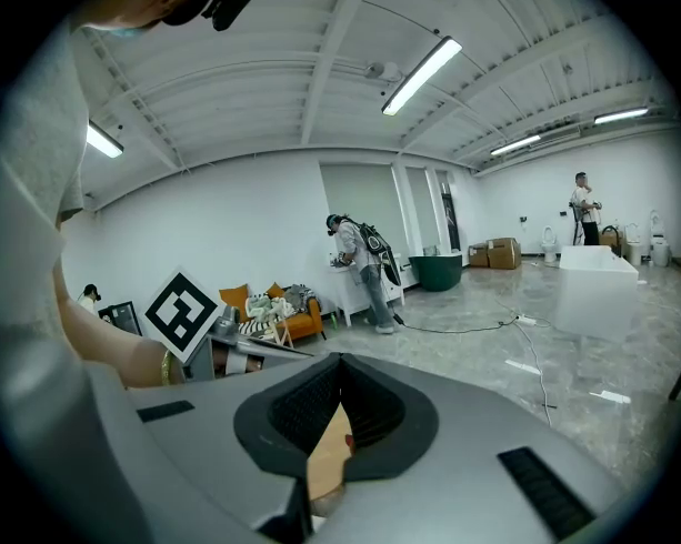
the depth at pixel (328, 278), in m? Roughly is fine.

~2.53 meters

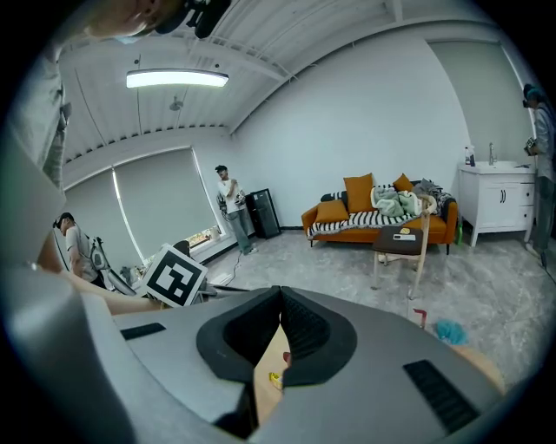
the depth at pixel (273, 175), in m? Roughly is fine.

~2.57 meters

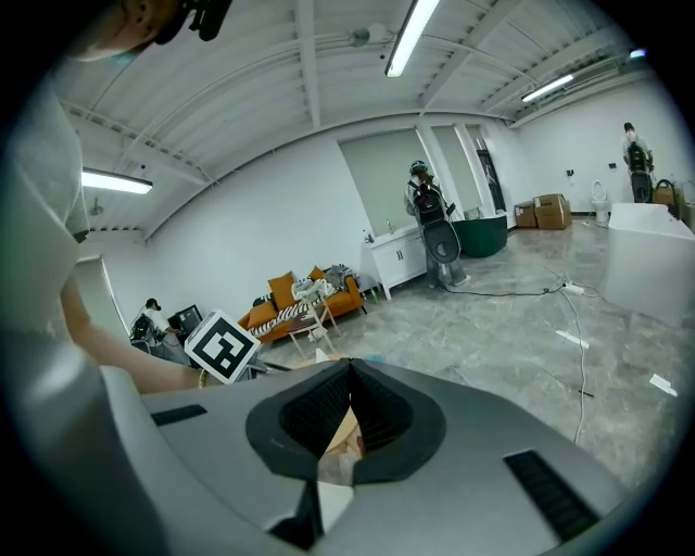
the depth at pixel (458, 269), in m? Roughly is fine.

~1.78 meters

